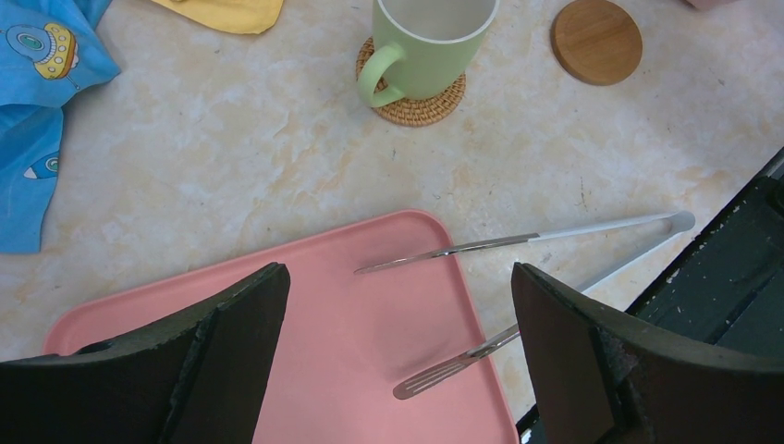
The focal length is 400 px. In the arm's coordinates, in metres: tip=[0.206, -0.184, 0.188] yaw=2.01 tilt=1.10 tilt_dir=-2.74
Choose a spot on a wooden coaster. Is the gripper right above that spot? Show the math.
Wooden coaster: pixel (597, 39)
Spot straight below the gripper: (380, 296)
Offset right in the picture ≈ 0.204 m
Offset up in the picture ≈ 0.243 m
Picture right, in the arm's axes = (cos(yaw), sin(yaw)) = (cos(2.01), sin(2.01)) = (-0.425, 0.905)
Picture up, in the arm's axes = (-sin(yaw), cos(yaw)) = (-0.905, -0.425)
Move = offset right · picture right + offset up · picture up = 0.204 · (-0.425, 0.905) + 0.243 · (-0.905, -0.425) = (-0.307, 0.081) m
Goal = tip + move = (0.206, -0.184) + (-0.307, 0.081) = (-0.101, -0.103) m
Length of the move = √((-0.307)² + 0.081²) = 0.318 m
Lined up (within 0.02 m)? 0.318 ≥ 0.02, so no
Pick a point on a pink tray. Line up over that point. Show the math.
Pink tray: pixel (376, 324)
Spot straight below the gripper: (380, 296)
Offset right in the picture ≈ -0.002 m
Offset up in the picture ≈ -0.021 m
Picture right, in the arm's axes = (cos(yaw), sin(yaw)) = (cos(2.01), sin(2.01)) = (-0.425, 0.905)
Picture up, in the arm's axes = (-sin(yaw), cos(yaw)) = (-0.905, -0.425)
Move = offset right · picture right + offset up · picture up = -0.002 · (-0.425, 0.905) + (-0.021) · (-0.905, -0.425) = (0.020, 0.007) m
Goal = tip + move = (0.206, -0.184) + (0.020, 0.007) = (0.226, -0.177) m
Length of the move = √(0.020² + 0.007²) = 0.021 m
Lined up to begin with (within 0.02 m)? 0.021 ≥ 0.02, so no
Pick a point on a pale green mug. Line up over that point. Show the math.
Pale green mug: pixel (417, 20)
Spot straight below the gripper: (380, 296)
Offset right in the picture ≈ 0.025 m
Offset up in the picture ≈ 0.223 m
Picture right, in the arm's axes = (cos(yaw), sin(yaw)) = (cos(2.01), sin(2.01)) = (-0.425, 0.905)
Picture up, in the arm's axes = (-sin(yaw), cos(yaw)) = (-0.905, -0.425)
Move = offset right · picture right + offset up · picture up = 0.025 · (-0.425, 0.905) + 0.223 · (-0.905, -0.425) = (-0.212, -0.072) m
Goal = tip + move = (0.206, -0.184) + (-0.212, -0.072) = (-0.006, -0.256) m
Length of the move = √((-0.212)² + (-0.072)²) = 0.224 m
Lined up to begin with (within 0.02 m)? 0.224 ≥ 0.02, so no
